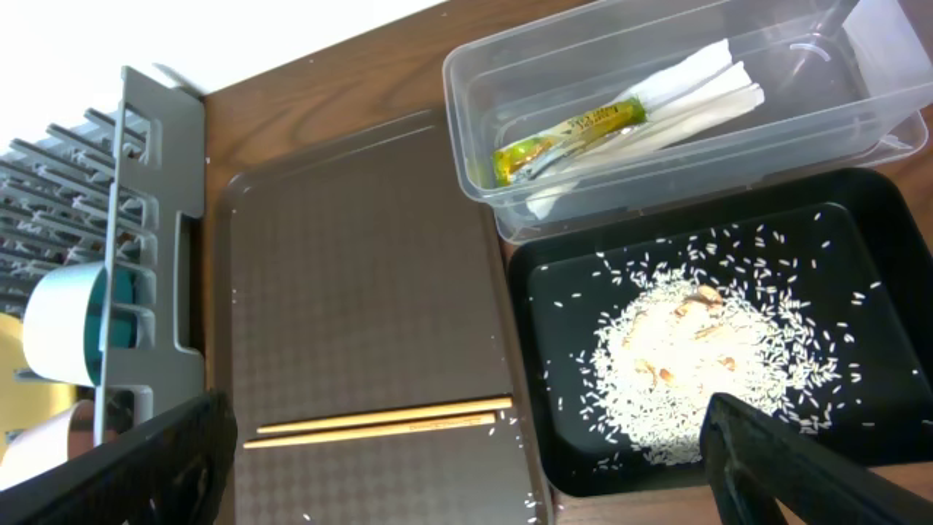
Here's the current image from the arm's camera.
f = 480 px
**Question:** Is the black tray seen at (x=876, y=253) left or right of the gripper, and by how much?
a) right by 29.6 centimeters
b) left by 29.6 centimeters
**Answer:** a

**Question:** from the fingertips, is the thin wooden chopstick seen at (x=452, y=409) under 58 centimeters away
a) No
b) Yes
**Answer:** b

**Question:** What is the distance between the camera and the black tray seen at (x=876, y=253)?
a) 19.7 centimeters
b) 33.5 centimeters
**Answer:** b

